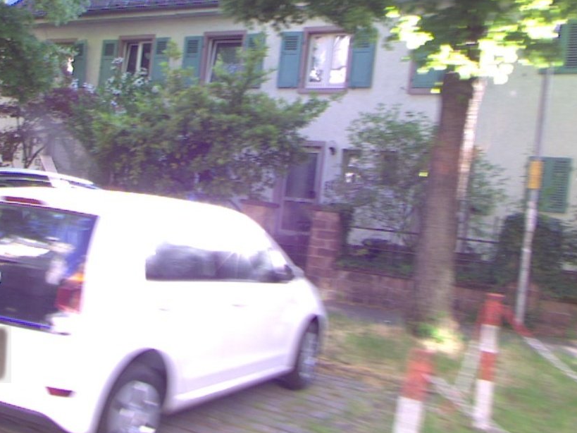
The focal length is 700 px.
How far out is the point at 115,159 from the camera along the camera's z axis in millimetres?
15164

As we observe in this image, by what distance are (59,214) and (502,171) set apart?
10234 mm

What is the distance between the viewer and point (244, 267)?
196 inches

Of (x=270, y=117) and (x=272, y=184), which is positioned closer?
(x=270, y=117)

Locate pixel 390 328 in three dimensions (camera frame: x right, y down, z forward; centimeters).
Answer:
(126, 135, 889)

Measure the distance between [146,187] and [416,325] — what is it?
25.7 ft

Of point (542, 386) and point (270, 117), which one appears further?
point (270, 117)

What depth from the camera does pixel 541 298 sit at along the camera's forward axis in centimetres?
1096

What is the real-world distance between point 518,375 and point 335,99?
8458 mm

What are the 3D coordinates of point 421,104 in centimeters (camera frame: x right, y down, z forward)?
(296, -242, 1615)

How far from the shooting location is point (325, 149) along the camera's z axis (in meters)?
17.0

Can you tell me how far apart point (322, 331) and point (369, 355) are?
141 cm

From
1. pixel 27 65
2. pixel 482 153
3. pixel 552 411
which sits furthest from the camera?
pixel 482 153

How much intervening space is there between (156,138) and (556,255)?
7234 mm

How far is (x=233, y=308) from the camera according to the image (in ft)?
15.2

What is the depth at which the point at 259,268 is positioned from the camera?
5.20m

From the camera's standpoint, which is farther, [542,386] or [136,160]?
[136,160]

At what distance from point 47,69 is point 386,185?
879 cm

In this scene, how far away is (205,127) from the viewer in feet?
44.1

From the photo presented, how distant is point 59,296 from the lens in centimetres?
339

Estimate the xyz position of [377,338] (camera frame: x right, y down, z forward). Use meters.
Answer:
(1.01, 1.35, 8.16)

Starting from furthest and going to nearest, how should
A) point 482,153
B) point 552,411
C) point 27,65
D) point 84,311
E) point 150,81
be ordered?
point 150,81 > point 482,153 > point 27,65 > point 552,411 > point 84,311

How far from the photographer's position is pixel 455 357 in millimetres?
7570
